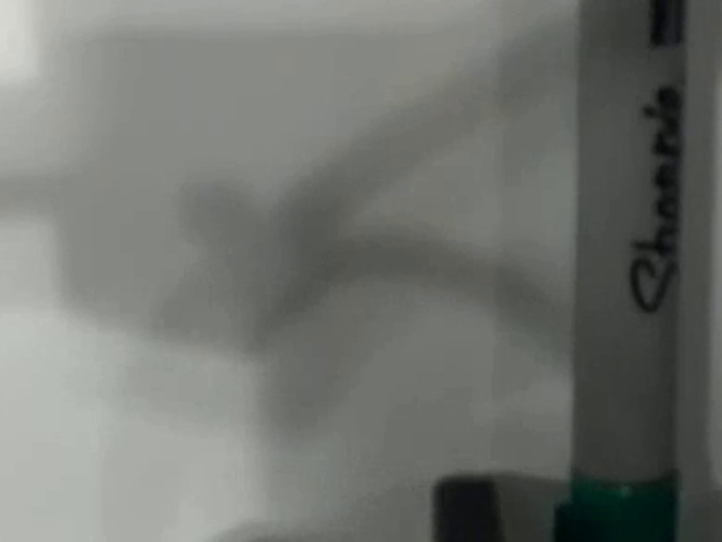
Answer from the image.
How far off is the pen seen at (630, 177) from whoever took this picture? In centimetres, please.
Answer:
Approx. 14.7 cm
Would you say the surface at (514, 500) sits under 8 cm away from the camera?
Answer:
No
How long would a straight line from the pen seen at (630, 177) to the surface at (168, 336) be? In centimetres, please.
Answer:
Approx. 5.5 cm
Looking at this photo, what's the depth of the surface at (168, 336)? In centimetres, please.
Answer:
Approx. 15.7 cm
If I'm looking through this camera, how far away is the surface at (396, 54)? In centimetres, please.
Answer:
Approx. 14.9 cm
